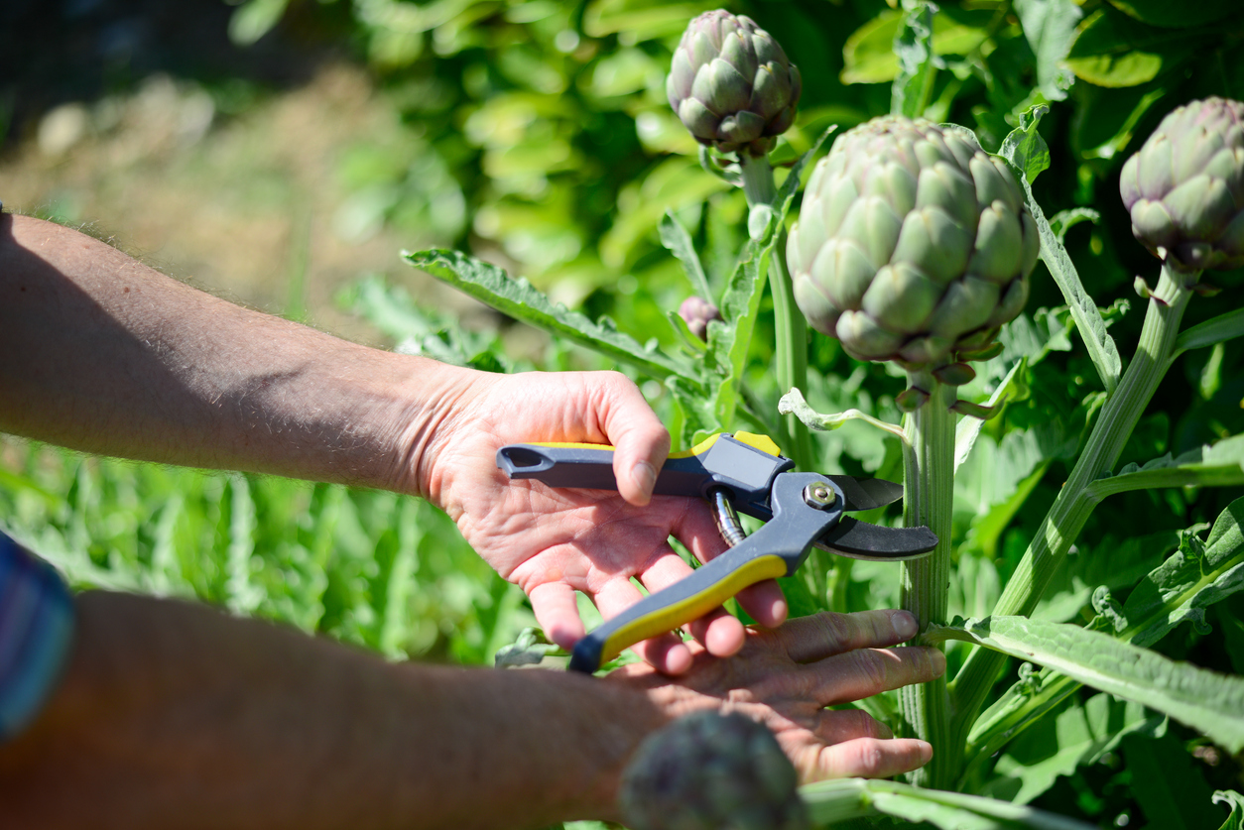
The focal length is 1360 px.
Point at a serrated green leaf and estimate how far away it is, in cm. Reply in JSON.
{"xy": [544, 311], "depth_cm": 75.9}
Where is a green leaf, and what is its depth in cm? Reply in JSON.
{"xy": [748, 294], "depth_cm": 71.6}
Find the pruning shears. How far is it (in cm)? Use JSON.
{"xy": [728, 496], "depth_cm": 69.1}
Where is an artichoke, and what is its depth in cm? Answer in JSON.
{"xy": [911, 245], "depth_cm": 53.4}
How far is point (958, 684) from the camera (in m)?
0.691
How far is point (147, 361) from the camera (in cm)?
80.0
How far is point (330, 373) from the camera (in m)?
0.811
